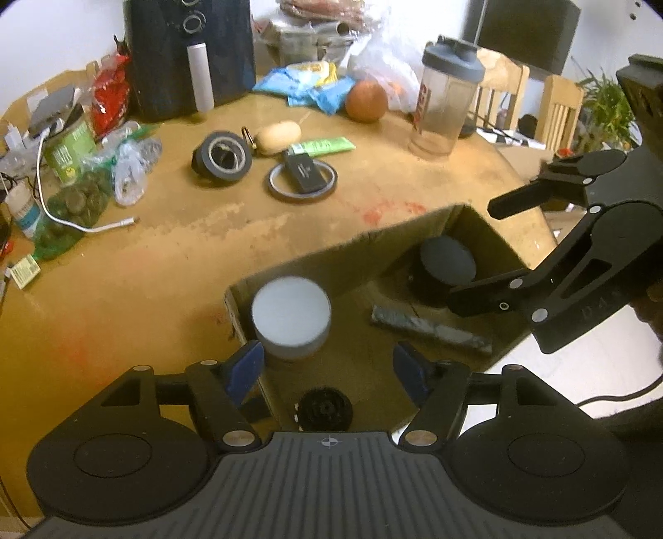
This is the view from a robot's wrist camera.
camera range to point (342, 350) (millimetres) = 257
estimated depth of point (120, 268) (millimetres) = 291
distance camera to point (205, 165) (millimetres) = 334
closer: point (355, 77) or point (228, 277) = point (228, 277)
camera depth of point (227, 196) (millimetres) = 364
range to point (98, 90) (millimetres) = 412
